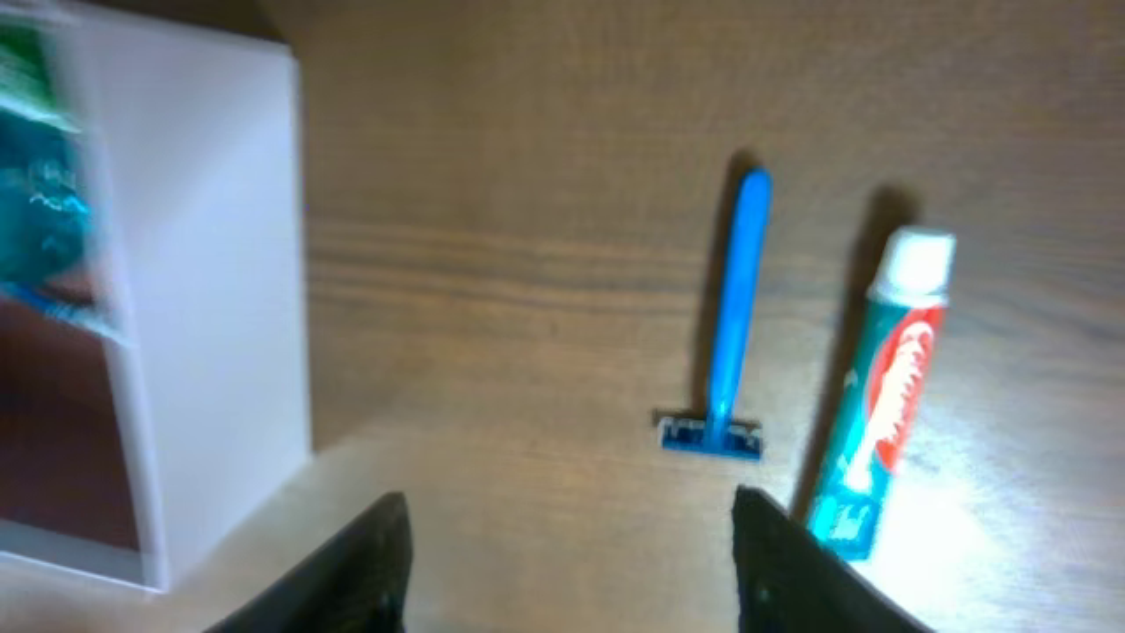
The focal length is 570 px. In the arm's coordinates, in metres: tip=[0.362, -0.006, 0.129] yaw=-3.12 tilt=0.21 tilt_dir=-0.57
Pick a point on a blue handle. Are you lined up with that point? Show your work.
Blue handle: pixel (751, 208)
Going straight down, the gripper lands at: (622, 294)
Gap right in the picture ≈ 0.044 m
Gap up in the picture ≈ 0.037 m
Picture right, in the arm's axes = (cos(yaw), sin(yaw)) = (cos(-3.12), sin(-3.12)) = (-1.000, -0.022)
Picture up, in the arm's axes = (-sin(yaw), cos(yaw)) = (0.022, -1.000)
Move = gap right × picture right + gap up × picture up = 0.044 × (-1.000, -0.022) + 0.037 × (0.022, -1.000) = (-0.043, -0.038) m
New position = tip + move = (0.362, -0.006) + (-0.043, -0.038) = (0.319, -0.044) m
Length of the move = √((-0.043)² + (-0.038)²) = 0.057 m
Lined up (within 0.02 m)? 0.057 ≥ 0.02, so no
